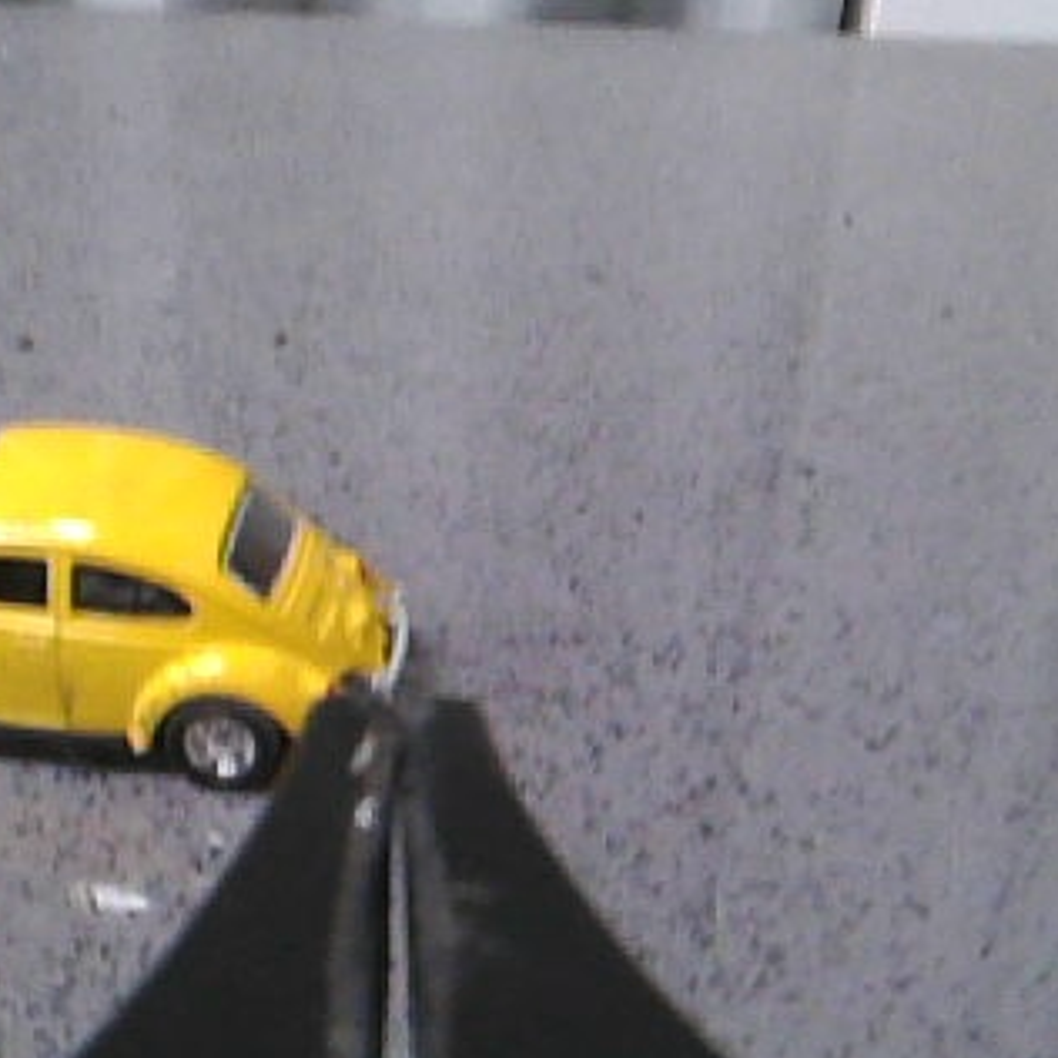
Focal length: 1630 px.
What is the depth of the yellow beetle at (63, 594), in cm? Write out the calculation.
True span ≈ 4.8 cm
Endpoints: (47, 727), (85, 425)
Apparent span = sqrt((85 - 47)^2 + (727 - 425)^2) = 304 px
Depth = focal length * true span / apparent span = 1630 * 4.8 / 304 = 25.7 cm
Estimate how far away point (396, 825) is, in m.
0.09
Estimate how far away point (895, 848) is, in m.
0.25
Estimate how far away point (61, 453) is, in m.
0.27
